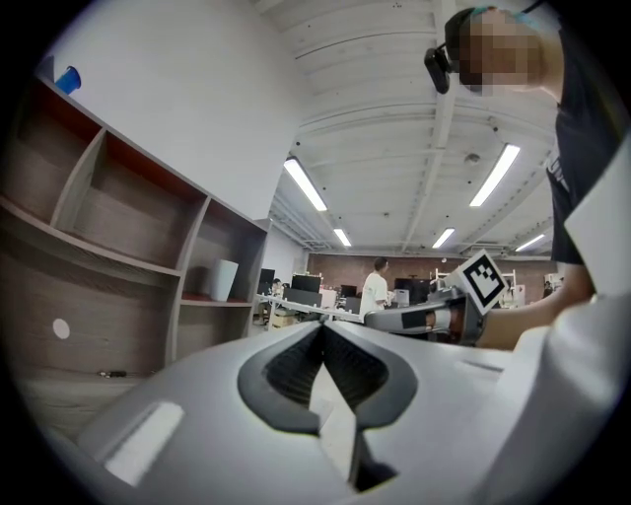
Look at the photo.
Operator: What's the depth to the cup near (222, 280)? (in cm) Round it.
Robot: 39 cm
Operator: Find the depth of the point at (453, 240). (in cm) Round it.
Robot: 340 cm
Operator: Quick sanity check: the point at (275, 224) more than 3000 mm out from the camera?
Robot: yes
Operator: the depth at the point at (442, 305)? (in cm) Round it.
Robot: 15 cm
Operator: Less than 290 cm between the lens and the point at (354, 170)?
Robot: yes
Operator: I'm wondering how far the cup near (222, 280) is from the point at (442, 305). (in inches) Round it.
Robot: 20 in
